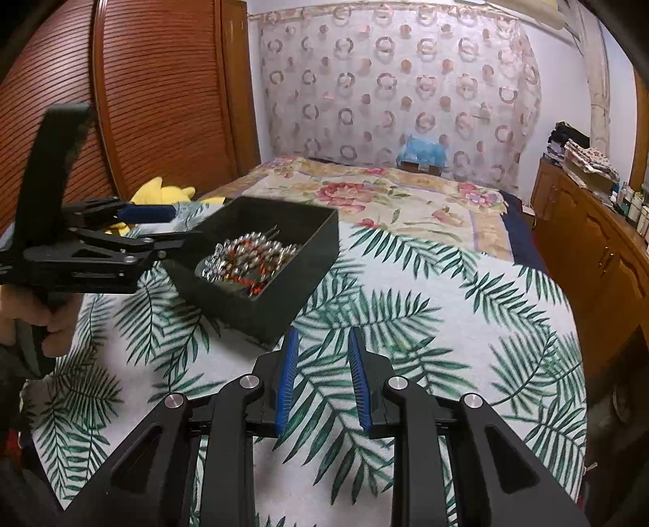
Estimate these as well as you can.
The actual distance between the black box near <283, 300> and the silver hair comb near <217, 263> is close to 10.5 cm.
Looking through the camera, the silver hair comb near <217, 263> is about 24.3 cm away.
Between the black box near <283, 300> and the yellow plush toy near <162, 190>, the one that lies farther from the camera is the yellow plush toy.
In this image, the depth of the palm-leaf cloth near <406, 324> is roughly 19.7 cm.
